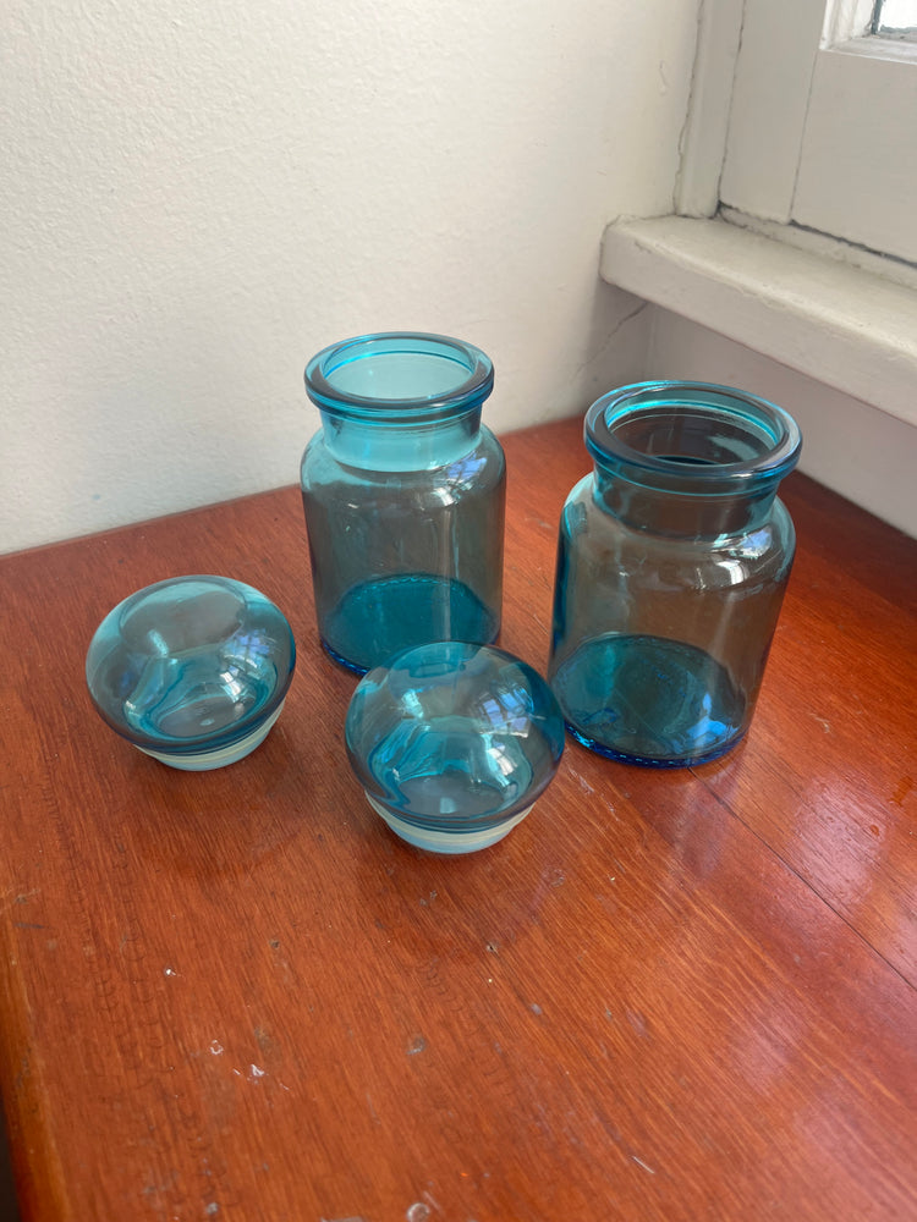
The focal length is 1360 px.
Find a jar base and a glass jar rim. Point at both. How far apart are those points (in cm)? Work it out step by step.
Jar base: pixel (649, 702), depth ≈ 58.1 cm
Glass jar rim: pixel (696, 405), depth ≈ 56.5 cm
Gap across the image ≈ 12.5 cm
Depth gap = 58.1 - 56.5 = 1.6 cm
Total distance = √(gap across the image² + depth gap²) = √(12.5² + 1.6²) = 12.6 cm
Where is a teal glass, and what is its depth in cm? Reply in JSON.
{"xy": [673, 572], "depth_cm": 54.0}
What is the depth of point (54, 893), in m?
0.524
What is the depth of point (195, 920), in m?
0.514
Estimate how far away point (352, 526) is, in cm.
60.7
